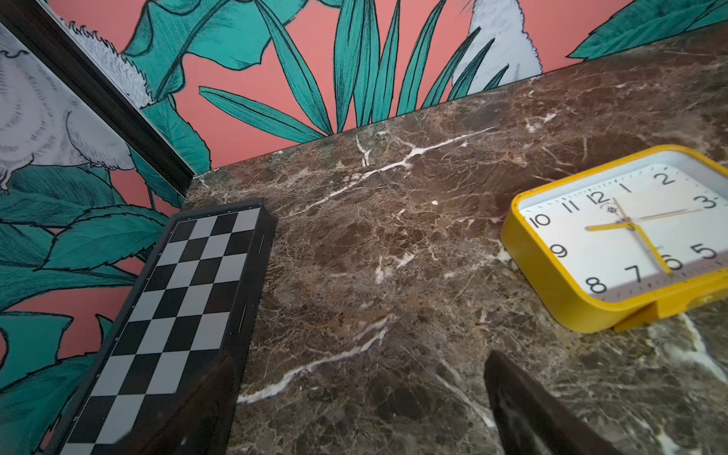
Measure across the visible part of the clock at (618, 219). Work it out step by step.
True size ≈ 11.4 cm
Edge pixels: (601, 165), (652, 320)
Size in the image = √((652 − 601)² + (320 − 165)²) = 163 px
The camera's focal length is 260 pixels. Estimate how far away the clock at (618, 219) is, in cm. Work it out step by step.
Depth = focal length × true size / size in the image = 260 × 11.4 / 163 = 18.2 cm
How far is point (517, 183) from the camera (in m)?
0.269
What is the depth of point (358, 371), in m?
0.202
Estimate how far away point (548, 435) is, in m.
0.065
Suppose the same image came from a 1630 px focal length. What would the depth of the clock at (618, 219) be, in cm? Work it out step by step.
Depth = focal length × true size / size in the image = 1630 × 11.4 / 163 = 114.0 cm
